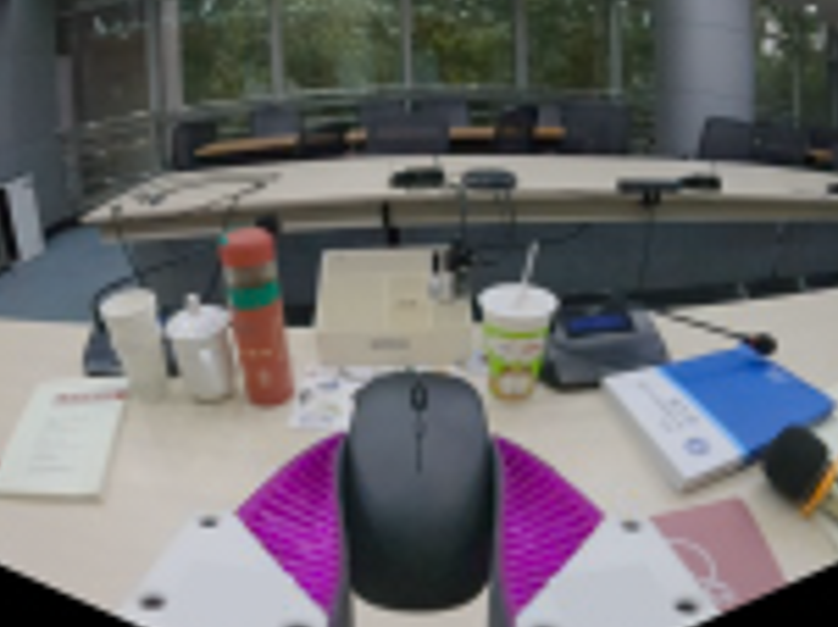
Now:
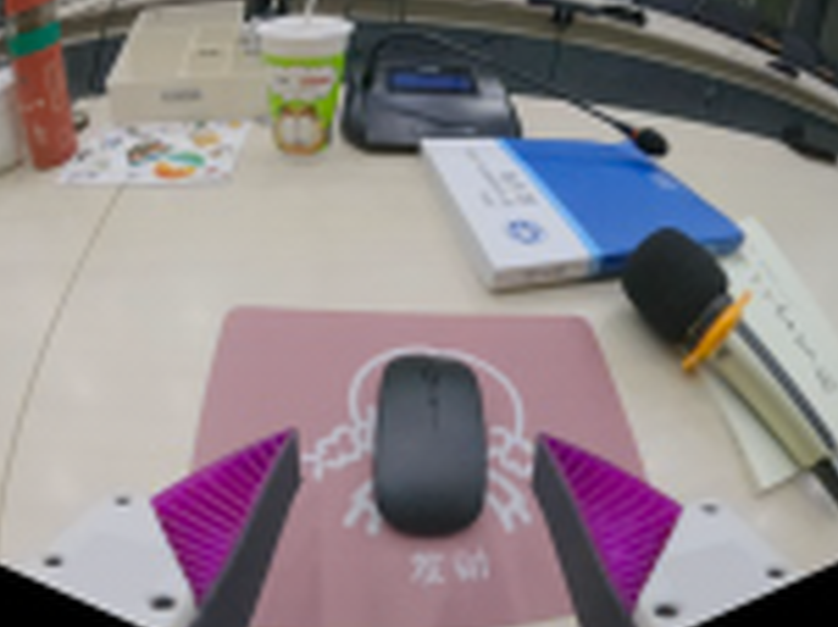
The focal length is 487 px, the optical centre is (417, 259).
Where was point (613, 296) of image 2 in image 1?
[754, 476]
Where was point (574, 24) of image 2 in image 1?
[661, 203]
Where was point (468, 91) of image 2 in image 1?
[626, 328]
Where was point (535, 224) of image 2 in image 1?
[702, 439]
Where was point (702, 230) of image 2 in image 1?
[807, 410]
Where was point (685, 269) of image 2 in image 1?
[803, 454]
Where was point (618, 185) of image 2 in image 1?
[746, 387]
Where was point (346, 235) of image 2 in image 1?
[573, 468]
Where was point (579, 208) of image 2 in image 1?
[727, 417]
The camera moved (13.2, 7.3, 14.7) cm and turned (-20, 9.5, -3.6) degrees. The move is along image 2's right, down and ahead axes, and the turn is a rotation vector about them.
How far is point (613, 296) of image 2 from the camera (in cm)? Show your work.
Same point in image 1: (754, 476)
Lens distortion: too large to triangulate
Estimated depth ≈ 37.1 cm
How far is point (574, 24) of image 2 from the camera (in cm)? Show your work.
Same point in image 1: (661, 203)
Lens distortion: too large to triangulate
Estimated depth ≈ 157.1 cm
